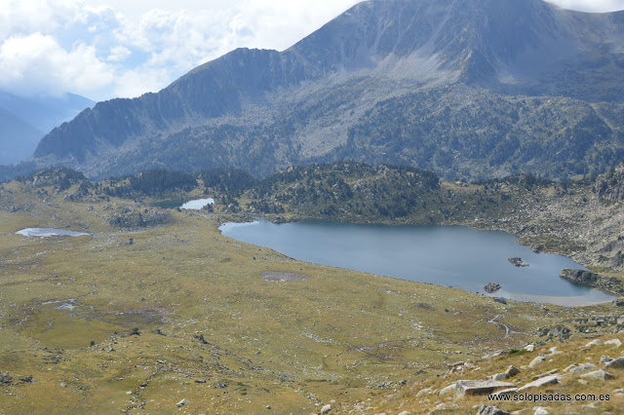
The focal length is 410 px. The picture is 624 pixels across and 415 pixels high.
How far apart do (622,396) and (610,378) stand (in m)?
2.90

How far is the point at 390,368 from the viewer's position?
67.8 metres

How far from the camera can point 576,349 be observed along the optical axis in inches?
1211

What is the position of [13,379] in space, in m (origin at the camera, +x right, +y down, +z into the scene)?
(-32.45, 18.69, 44.78)

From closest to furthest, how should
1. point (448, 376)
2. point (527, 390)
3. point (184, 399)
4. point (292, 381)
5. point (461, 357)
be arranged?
point (527, 390) → point (448, 376) → point (184, 399) → point (292, 381) → point (461, 357)

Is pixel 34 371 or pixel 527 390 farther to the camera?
pixel 34 371

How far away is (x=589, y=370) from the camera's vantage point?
23891 millimetres

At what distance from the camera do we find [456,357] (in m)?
75.0

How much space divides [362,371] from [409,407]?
40042 mm

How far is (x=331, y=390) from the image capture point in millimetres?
51594

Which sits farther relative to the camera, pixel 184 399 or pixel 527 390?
pixel 184 399

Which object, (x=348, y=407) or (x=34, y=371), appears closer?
(x=348, y=407)

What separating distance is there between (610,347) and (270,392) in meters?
34.8

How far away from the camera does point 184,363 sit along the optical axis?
190ft

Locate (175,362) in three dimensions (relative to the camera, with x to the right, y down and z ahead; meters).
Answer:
(-19.03, 21.76, 57.72)

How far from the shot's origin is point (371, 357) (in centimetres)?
7519

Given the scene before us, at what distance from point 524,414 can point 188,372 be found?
44.9m

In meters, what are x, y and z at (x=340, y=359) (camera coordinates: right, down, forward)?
(5.09, 27.01, 73.00)

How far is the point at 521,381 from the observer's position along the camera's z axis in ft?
86.5

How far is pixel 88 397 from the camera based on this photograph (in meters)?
44.7

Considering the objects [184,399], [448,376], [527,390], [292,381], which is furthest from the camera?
[292,381]

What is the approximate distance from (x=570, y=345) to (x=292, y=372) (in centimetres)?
4338

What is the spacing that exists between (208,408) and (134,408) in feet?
26.3
